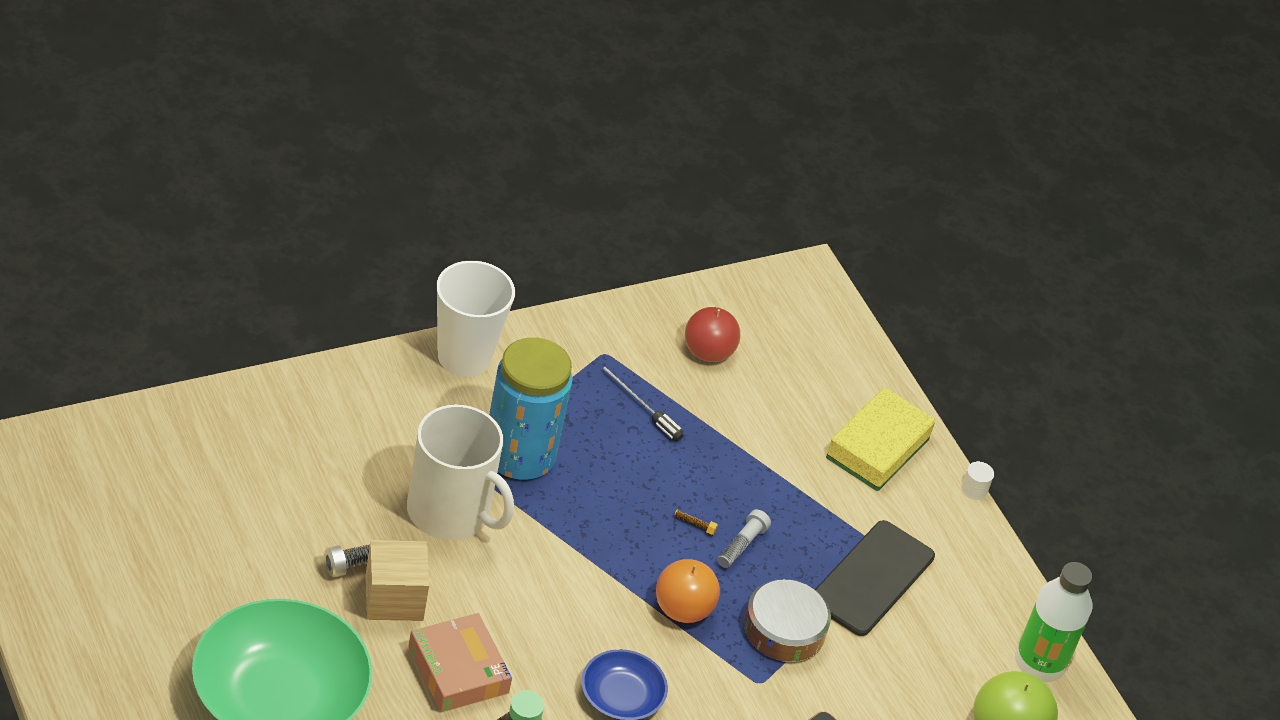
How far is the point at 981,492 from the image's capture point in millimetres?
3137

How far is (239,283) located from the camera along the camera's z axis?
4310 mm

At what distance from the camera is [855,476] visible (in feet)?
10.294

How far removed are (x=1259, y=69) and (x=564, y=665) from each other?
254.4 cm

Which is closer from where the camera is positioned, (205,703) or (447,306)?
(205,703)

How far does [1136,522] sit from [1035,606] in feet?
4.464

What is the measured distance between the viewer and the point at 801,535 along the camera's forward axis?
120.91 inches

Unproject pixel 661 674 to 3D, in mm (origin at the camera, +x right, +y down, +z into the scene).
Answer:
(21, 311, 2896)

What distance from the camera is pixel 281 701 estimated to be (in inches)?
110.95

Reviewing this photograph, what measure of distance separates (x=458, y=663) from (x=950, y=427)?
162.6 centimetres

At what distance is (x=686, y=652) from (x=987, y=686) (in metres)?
0.302

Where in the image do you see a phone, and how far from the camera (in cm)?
(874, 576), 303.7 cm

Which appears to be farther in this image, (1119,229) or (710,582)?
(1119,229)

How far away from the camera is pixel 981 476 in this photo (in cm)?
312.9

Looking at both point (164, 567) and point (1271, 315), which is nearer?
point (164, 567)

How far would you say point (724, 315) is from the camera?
319.7 cm

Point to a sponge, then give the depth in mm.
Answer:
(880,439), 3138 mm

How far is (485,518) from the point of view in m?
2.980

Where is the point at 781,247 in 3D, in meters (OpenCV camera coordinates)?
(0.219, -0.174, 4.545)
